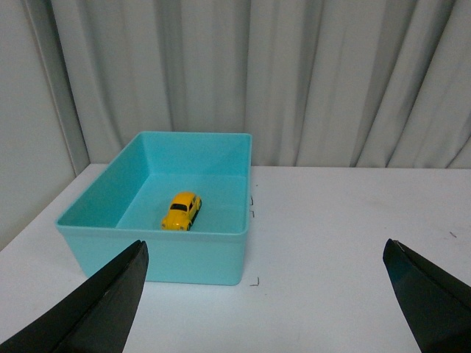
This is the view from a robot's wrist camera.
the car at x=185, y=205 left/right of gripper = left
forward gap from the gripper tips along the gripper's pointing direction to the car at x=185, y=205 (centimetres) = 31.2
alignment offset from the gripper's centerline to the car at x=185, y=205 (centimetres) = left 8.8 / down 20.2
